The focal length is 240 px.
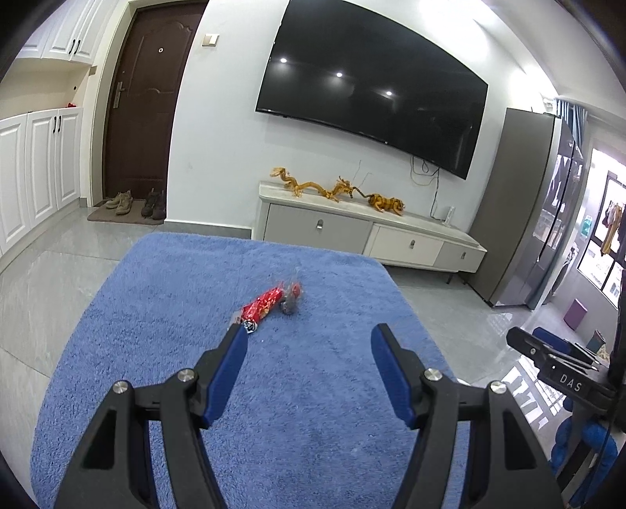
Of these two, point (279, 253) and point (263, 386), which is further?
point (279, 253)

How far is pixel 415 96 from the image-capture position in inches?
44.51

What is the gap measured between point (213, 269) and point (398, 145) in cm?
139.0

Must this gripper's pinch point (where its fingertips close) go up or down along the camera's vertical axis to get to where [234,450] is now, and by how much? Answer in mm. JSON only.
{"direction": "down", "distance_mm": 148}

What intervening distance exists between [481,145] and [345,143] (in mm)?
1262

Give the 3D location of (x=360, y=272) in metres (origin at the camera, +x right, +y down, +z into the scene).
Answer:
(0.117, 0.019, 0.538)

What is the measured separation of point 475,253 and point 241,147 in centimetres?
189.3

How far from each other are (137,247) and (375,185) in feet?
4.72

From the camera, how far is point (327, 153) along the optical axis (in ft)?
4.40

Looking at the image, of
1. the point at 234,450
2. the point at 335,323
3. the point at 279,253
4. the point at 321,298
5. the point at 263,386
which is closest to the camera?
the point at 234,450

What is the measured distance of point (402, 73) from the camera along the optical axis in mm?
1038

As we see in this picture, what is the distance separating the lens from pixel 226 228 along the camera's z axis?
1.45 meters

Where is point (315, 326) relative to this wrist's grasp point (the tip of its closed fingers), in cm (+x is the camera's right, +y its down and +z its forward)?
(1.0, 6.1, 23.1)

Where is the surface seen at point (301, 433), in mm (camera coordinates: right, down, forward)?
(-9, 180, 211)

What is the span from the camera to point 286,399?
0.803ft

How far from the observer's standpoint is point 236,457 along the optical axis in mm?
169

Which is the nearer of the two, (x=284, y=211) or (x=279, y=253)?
(x=279, y=253)

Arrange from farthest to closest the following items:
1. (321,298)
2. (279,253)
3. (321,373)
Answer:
1. (279,253)
2. (321,298)
3. (321,373)

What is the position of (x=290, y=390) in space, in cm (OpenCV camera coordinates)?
(-2.2, 14.9, 25.7)

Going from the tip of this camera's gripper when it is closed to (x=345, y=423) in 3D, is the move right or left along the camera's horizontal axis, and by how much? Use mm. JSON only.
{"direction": "right", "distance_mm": 41}

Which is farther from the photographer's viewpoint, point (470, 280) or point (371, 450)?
point (470, 280)

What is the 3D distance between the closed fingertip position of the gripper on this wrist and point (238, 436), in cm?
16.8

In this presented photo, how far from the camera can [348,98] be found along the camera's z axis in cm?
111.1

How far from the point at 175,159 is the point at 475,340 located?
7.006ft

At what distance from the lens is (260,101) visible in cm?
104.1

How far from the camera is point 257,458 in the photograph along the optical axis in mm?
174

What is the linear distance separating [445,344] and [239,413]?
1.25 m
